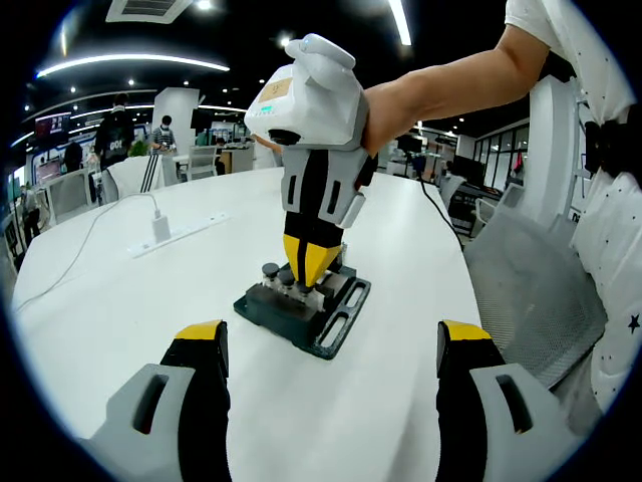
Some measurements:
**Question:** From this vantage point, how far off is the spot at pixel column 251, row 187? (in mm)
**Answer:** 866 mm.

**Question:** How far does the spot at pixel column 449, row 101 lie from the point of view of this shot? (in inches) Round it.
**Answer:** 6 in.

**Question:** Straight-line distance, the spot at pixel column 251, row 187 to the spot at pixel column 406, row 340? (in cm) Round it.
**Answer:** 85 cm.

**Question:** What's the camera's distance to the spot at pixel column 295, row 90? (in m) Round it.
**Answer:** 0.10 m.

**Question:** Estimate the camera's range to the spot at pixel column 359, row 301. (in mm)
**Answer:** 273 mm.

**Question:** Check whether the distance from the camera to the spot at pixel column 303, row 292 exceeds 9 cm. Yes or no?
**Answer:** Yes.

